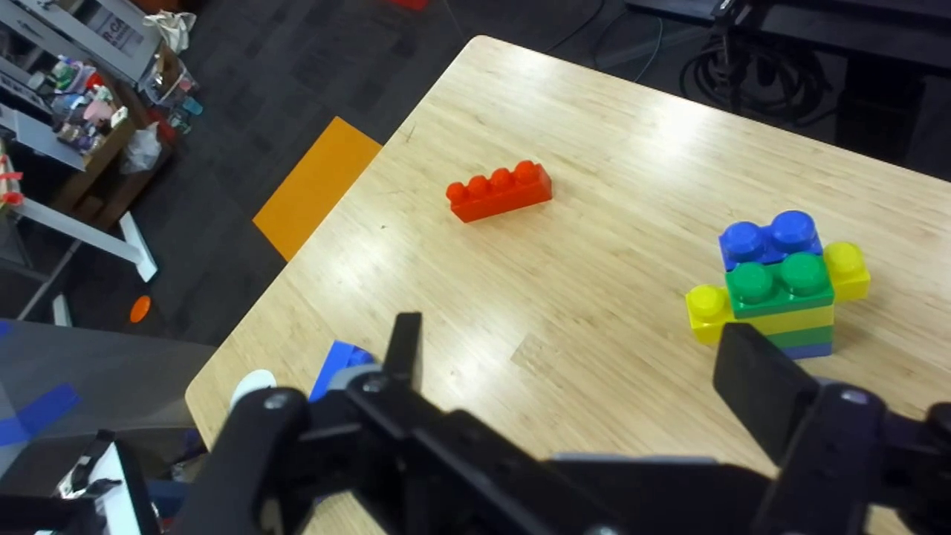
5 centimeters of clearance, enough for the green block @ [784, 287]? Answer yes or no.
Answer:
yes
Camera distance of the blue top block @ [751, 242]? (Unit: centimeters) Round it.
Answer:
39 centimeters
